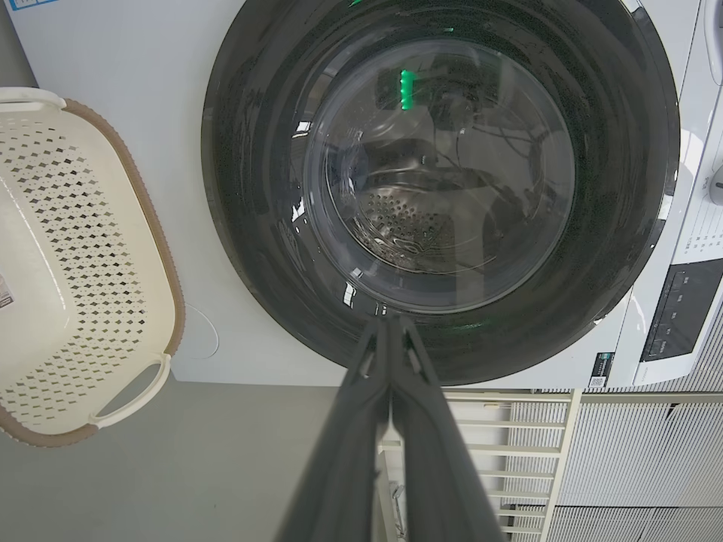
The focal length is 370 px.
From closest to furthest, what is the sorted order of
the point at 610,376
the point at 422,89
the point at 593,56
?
the point at 593,56 → the point at 422,89 → the point at 610,376

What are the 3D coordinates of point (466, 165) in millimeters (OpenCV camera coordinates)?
(109, -109, 370)

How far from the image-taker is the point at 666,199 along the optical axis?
300 mm

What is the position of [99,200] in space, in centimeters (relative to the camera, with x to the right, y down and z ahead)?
(-28.1, -7.6, 41.6)

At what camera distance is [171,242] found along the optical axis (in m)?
0.468

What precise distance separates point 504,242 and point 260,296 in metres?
0.277

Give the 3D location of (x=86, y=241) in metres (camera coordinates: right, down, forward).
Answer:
(-0.310, -0.034, 0.440)

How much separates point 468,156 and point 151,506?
65.4 cm

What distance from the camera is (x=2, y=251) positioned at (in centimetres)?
39.7

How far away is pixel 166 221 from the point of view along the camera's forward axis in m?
0.455

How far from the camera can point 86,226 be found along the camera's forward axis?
1.418 ft

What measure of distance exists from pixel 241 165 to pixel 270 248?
0.291ft

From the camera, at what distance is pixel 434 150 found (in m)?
0.371

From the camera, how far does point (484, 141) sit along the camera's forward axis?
355 mm

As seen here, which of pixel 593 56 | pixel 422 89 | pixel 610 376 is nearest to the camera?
pixel 593 56

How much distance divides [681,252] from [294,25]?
1.428 feet

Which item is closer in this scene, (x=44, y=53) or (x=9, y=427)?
(x=9, y=427)

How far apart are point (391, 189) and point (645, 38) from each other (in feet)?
0.837

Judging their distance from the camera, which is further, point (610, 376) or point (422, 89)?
point (610, 376)

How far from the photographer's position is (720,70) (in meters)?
0.269

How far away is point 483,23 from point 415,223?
0.199 meters

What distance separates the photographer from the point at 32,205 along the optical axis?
16.35 inches

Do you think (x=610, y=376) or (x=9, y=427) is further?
(x=610, y=376)
